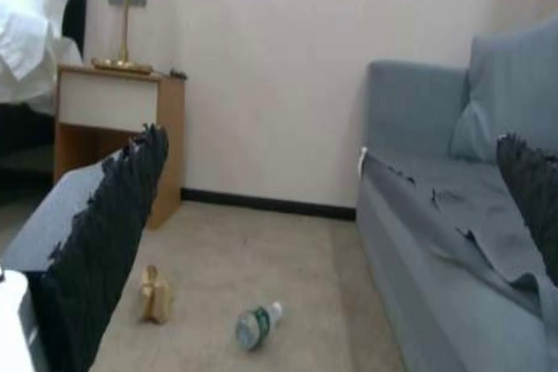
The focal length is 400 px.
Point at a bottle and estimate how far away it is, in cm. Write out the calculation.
Pixel: (257, 321)
Endpoints: (244, 313), (269, 332)
Size in pixels = √((269 − 244)² + (332 − 313)²) = 31 px
Actual size ≈ 7.5 cm
Distance from the camera = focal length × actual size ÷ size in pixels = 400 × 7.5 ÷ 31 = 96.8 cm
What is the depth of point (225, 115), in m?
1.890
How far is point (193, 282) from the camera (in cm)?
118.8
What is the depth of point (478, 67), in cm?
162.2
